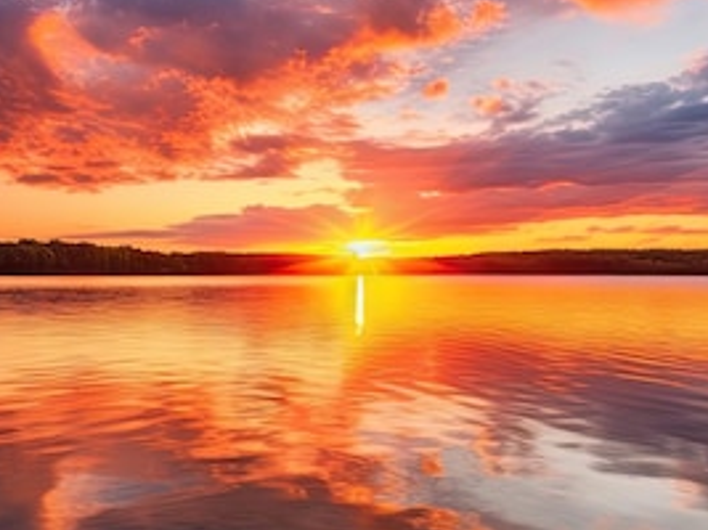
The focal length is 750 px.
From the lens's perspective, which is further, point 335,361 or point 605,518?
point 335,361

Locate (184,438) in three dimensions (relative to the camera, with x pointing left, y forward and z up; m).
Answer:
(6.22, 28.20, -6.51)

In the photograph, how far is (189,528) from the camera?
18056 millimetres

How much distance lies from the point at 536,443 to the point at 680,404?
39.5ft

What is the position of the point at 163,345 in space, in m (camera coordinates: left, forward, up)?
(15.49, 62.64, -6.79)

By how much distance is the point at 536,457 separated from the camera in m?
25.1

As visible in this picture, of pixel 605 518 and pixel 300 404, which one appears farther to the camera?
pixel 300 404

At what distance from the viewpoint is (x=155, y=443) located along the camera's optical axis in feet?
89.1

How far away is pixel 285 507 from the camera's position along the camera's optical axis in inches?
781

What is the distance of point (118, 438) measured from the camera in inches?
1101

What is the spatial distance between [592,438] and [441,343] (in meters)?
39.8

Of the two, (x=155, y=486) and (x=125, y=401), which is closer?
(x=155, y=486)

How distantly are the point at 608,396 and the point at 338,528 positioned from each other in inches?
937

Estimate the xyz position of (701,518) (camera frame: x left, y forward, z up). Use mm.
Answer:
(-8840, 18440, -6463)

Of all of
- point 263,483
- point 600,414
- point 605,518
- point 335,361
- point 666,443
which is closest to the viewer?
point 605,518

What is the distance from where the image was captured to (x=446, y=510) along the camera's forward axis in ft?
63.8

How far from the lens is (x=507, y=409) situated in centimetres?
3421

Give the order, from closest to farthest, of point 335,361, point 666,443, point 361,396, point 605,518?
point 605,518
point 666,443
point 361,396
point 335,361

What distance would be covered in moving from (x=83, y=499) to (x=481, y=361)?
120 feet

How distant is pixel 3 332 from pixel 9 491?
54.7m

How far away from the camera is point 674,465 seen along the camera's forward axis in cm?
2380

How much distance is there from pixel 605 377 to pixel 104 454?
99.2 ft

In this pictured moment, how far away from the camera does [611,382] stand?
42.3m
